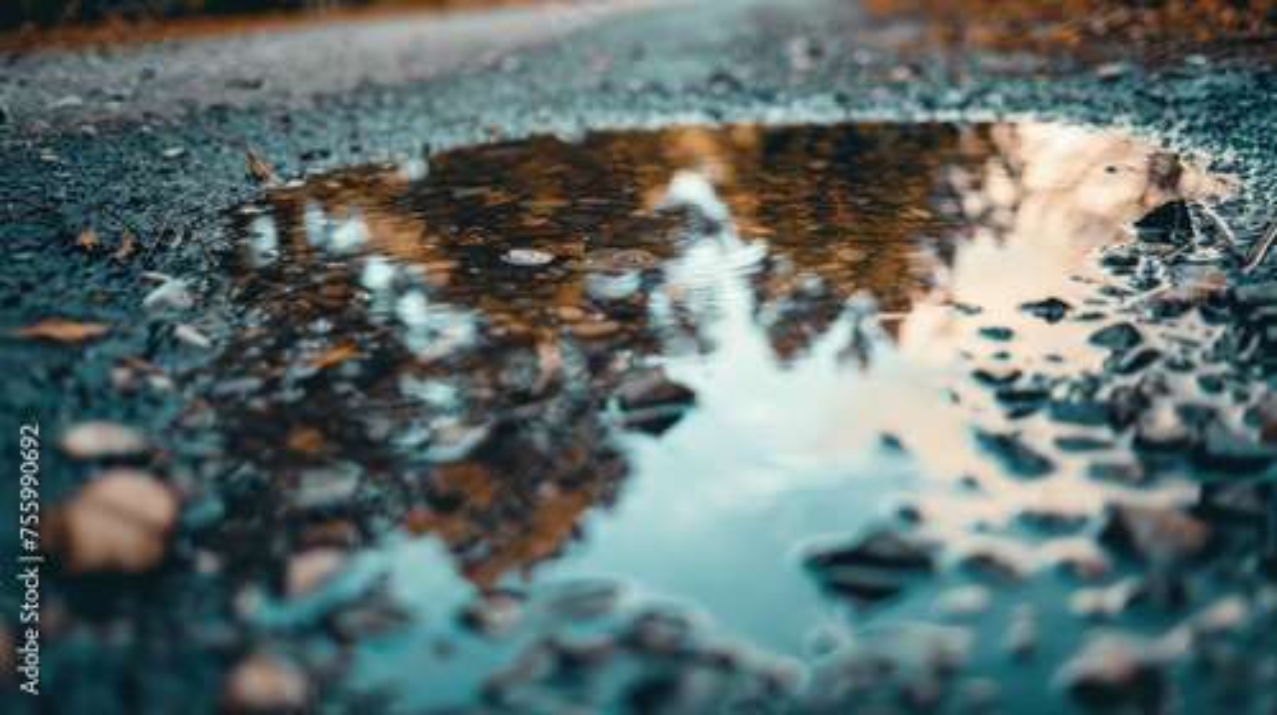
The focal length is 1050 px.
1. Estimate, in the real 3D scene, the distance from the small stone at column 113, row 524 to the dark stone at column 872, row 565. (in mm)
186 millimetres
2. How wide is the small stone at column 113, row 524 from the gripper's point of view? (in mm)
33 millimetres
